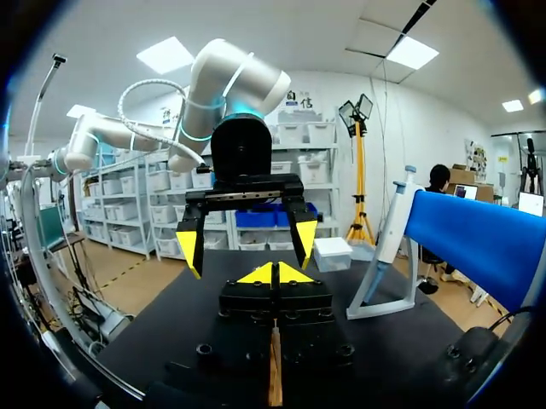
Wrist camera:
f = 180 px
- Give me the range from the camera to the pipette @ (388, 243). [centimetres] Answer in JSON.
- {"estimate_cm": 21.3}
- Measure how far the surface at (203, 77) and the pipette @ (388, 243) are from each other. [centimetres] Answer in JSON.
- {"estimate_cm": 39.0}
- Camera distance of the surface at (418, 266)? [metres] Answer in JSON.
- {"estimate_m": 1.525}
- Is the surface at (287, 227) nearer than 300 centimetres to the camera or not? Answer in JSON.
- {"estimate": true}
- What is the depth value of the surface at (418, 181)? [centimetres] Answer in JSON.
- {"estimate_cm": 220.8}
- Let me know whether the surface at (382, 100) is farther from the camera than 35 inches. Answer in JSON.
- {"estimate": true}
